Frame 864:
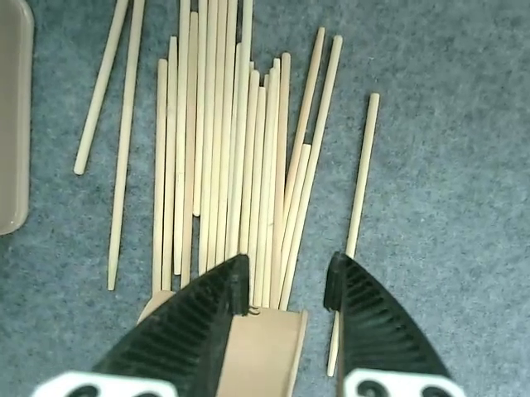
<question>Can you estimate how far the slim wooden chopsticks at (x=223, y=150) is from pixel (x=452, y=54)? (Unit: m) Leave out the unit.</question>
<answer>0.157</answer>
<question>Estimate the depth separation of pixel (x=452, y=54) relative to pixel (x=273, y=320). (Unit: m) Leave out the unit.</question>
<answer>0.039</answer>
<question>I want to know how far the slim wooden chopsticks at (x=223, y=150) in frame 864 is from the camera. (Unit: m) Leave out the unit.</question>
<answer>0.234</answer>
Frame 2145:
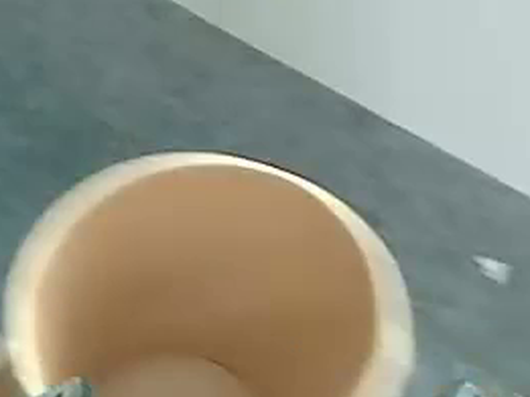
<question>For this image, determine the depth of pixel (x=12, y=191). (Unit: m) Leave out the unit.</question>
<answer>0.406</answer>
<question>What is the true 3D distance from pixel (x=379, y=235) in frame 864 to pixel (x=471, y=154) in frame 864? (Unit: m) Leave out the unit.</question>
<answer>0.081</answer>
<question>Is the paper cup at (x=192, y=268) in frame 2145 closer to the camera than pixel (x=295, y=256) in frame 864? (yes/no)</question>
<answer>yes</answer>
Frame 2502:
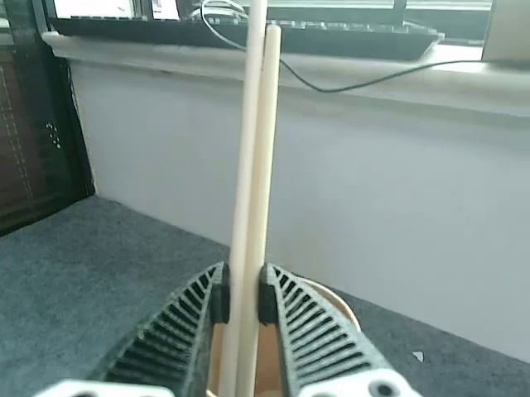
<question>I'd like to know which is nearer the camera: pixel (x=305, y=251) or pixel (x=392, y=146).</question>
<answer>pixel (x=392, y=146)</answer>
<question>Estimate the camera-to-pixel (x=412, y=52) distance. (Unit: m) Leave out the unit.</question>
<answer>0.291</answer>
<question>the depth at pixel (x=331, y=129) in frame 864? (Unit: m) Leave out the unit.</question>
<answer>0.241</answer>
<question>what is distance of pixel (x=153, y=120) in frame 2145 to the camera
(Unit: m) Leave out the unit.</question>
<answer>0.443</answer>
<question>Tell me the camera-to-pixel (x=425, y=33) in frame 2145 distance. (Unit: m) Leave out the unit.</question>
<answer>0.422</answer>
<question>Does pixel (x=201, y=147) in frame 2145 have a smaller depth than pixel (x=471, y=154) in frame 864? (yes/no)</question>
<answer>no</answer>
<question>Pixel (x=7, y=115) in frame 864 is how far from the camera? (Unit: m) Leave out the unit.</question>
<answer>0.214</answer>
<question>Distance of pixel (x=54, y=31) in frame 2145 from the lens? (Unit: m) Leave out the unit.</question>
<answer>0.468</answer>
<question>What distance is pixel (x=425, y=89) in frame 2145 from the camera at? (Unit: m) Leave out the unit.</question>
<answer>0.445</answer>
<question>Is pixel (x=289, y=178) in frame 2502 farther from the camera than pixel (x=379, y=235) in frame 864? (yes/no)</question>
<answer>yes</answer>
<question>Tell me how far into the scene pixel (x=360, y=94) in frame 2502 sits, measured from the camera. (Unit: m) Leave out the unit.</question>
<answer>0.320</answer>
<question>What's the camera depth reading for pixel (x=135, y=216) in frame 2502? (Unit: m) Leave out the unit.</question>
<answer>0.605</answer>
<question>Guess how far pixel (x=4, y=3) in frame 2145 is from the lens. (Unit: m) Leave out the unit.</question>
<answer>0.475</answer>
